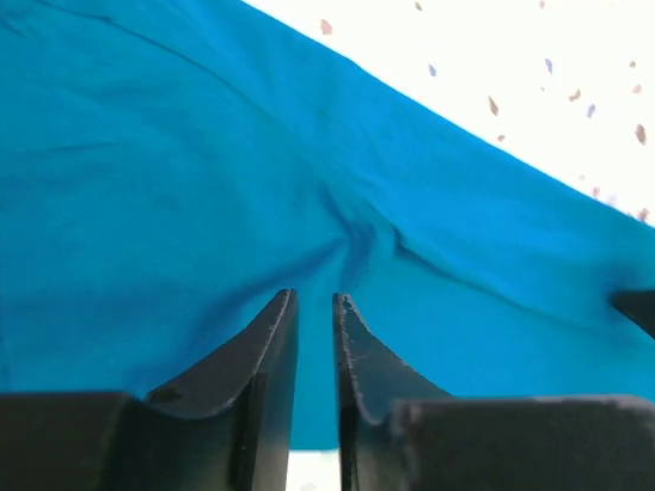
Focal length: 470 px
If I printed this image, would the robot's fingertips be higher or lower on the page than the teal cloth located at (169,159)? Lower.
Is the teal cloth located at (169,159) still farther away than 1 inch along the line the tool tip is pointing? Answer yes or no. Yes.
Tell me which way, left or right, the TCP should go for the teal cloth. Left.
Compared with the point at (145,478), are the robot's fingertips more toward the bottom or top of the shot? Top.
